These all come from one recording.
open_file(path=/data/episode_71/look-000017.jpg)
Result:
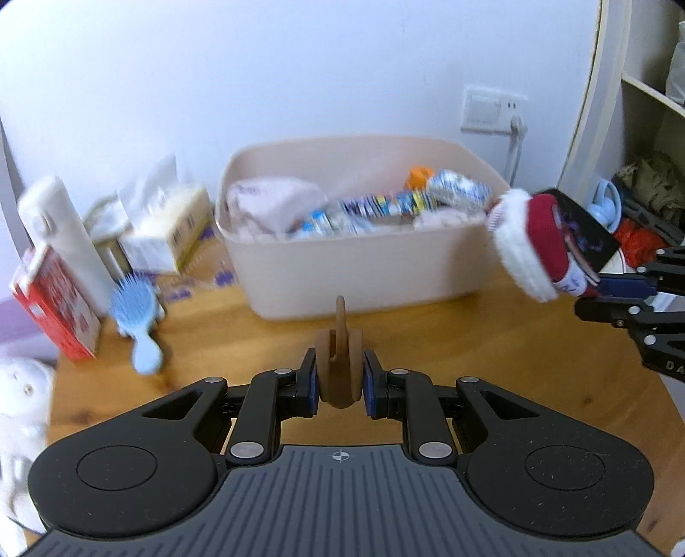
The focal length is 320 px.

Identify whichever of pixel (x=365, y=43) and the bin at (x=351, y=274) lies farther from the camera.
Pixel (x=365, y=43)
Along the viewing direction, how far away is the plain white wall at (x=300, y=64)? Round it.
Approx. 37 cm
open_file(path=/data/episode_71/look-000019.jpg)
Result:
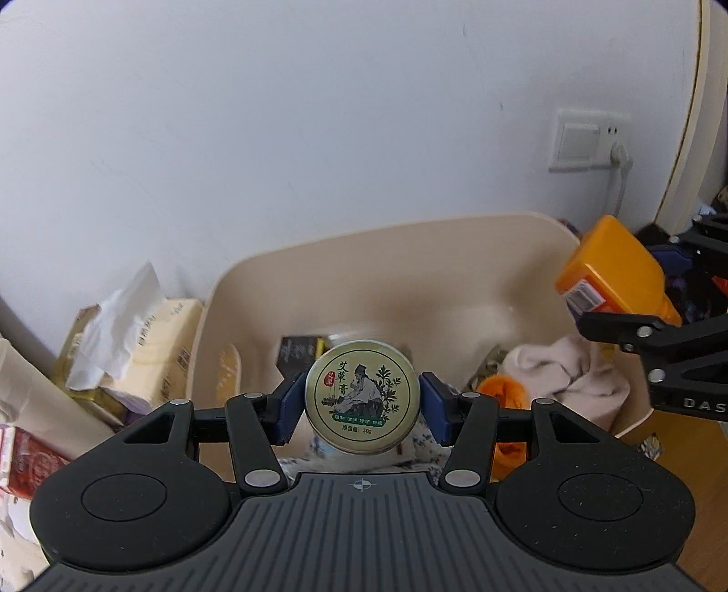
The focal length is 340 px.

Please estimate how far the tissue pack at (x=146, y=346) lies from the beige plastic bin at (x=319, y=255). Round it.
Approx. 19 cm
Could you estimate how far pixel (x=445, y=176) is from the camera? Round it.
Approx. 36 cm
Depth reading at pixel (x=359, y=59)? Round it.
Approx. 25 cm
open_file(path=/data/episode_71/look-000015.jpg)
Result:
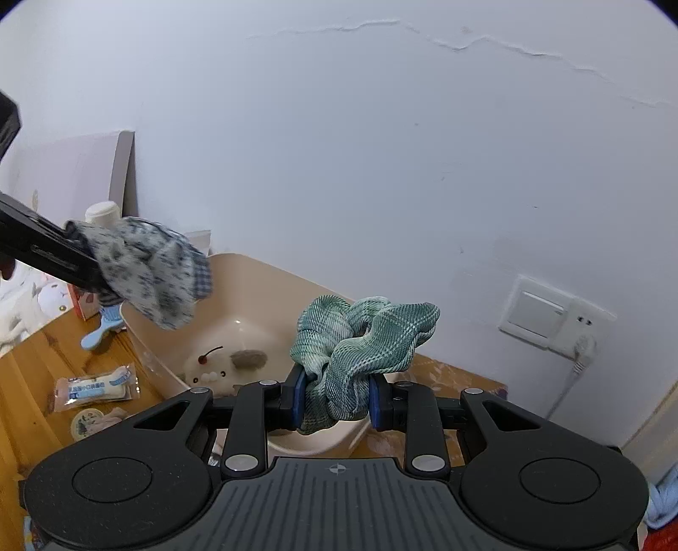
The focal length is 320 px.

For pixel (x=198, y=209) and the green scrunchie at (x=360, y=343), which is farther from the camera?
Pixel (x=198, y=209)
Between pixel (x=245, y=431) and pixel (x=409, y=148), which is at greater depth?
Pixel (x=409, y=148)
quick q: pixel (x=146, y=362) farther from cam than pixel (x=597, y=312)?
No
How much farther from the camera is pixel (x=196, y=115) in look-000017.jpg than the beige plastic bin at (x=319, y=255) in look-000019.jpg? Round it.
10 cm
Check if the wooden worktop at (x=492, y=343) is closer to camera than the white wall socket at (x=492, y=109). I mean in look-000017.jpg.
Yes
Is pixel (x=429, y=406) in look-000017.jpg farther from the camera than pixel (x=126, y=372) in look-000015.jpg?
No
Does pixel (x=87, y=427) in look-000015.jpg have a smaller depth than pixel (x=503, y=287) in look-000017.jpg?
Yes
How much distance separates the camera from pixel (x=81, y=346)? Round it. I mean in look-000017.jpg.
Approx. 26 cm
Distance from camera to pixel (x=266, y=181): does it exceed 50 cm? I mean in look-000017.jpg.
No
